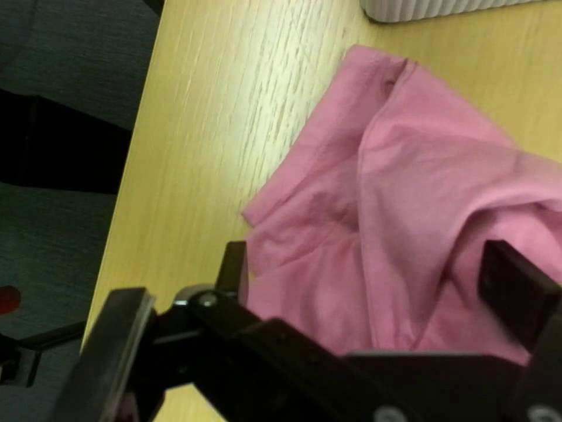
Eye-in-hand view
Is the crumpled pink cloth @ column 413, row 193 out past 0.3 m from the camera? no
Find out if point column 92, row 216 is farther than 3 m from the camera no
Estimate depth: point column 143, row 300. Its depth is about 0.112 m.
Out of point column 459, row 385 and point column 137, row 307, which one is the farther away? Point column 137, row 307, by depth.
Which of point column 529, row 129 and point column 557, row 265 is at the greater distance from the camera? That's point column 529, row 129.
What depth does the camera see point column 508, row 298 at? Somewhere near 0.141 m.
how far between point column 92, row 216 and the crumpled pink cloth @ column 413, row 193 Looks like 1.037 m.
